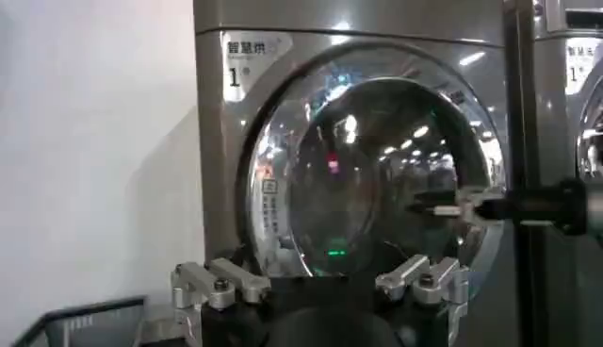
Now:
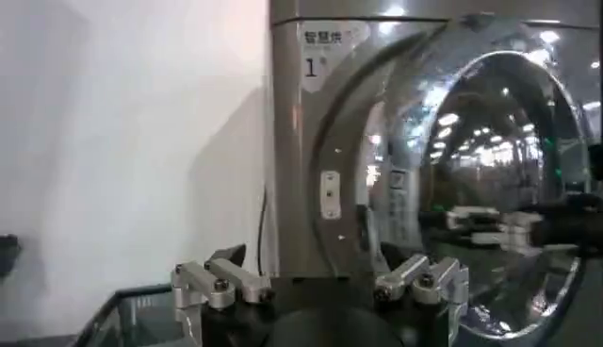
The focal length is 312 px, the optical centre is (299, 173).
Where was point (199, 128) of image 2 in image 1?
[142, 137]
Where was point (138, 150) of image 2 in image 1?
[74, 160]
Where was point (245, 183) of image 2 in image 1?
[192, 193]
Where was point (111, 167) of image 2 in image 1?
[42, 179]
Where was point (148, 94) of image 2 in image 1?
[85, 101]
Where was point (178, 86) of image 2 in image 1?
[119, 93]
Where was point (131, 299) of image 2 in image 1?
[63, 321]
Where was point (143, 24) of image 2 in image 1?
[79, 27]
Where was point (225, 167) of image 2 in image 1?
[171, 177]
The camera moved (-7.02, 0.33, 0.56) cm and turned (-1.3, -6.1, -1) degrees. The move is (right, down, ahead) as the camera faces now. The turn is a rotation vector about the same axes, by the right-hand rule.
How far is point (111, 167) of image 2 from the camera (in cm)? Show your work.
In image 1: (42, 179)
Lens distortion: small
Without the rotation = (42, 179) rotated by (1.3, 6.1, 1) degrees = (93, 168)
Shift in x = 93 − 111 = -18 px
Pixels from centre = 93 − 299 = -206 px
Depth = (focal length × move right − pixels from centre × move ahead) / shift = (312 × (-7.02) − (-206) × 0.56) / (-18) = (-2190.24 − (-115.36)) / (-18) = -2074.88 / (-18) = 115.3 cm
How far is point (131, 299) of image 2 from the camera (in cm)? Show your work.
In image 1: (63, 321)
Lens distortion: small
Without the rotation = (63, 321) rotated by (1.3, 6.1, 1) degrees = (111, 299)
Shift in x = 111 − 131 = -20 px
Pixels from centre = 111 − 299 = -188 px
Depth = (focal length × move right − pixels from centre × move ahead) / shift = (312 × (-7.02) − (-188) × 0.56) / (-20) = (-2190.24 − (-105.28)) / (-20) = -2084.96 / (-20) = 104.2 cm
